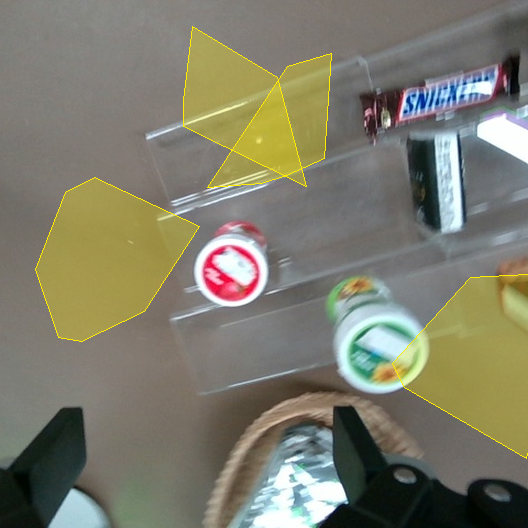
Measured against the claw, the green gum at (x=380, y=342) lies right.
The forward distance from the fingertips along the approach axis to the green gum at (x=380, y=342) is 11.1 cm.
